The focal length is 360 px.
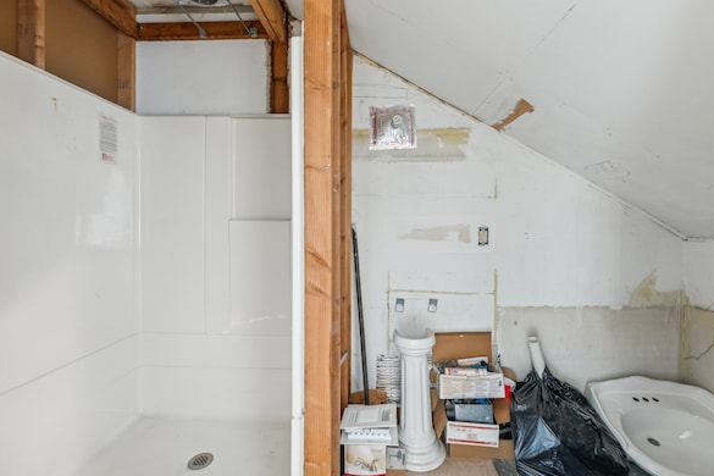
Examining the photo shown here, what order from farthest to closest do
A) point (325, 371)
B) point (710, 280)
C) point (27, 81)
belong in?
point (710, 280)
point (27, 81)
point (325, 371)

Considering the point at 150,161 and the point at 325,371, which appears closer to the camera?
the point at 325,371

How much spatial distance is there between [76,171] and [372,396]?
1.86 metres

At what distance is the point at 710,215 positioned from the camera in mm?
1652

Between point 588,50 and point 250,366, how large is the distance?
2140 millimetres

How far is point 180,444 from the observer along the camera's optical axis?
1.87 m

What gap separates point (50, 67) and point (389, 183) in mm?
1753

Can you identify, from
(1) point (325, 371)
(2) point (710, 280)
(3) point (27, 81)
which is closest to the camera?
(1) point (325, 371)

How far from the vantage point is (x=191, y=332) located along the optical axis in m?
2.10

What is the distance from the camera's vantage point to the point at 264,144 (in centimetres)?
208

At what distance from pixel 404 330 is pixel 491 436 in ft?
2.28

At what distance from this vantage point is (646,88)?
1150mm

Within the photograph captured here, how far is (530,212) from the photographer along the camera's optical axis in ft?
6.87

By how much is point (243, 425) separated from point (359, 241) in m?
1.24

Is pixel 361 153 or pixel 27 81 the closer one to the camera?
pixel 27 81

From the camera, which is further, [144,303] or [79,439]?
[144,303]

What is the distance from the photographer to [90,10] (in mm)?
1955

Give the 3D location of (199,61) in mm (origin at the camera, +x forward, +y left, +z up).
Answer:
(2221, 961, 1079)

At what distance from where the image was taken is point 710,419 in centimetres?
177

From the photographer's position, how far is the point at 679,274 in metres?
2.07

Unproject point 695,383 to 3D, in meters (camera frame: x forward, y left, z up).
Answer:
(2.01, -1.97, -0.85)

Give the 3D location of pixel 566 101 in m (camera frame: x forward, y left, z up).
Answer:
(1.47, -0.88, 0.57)

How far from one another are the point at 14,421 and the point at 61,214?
0.84 metres
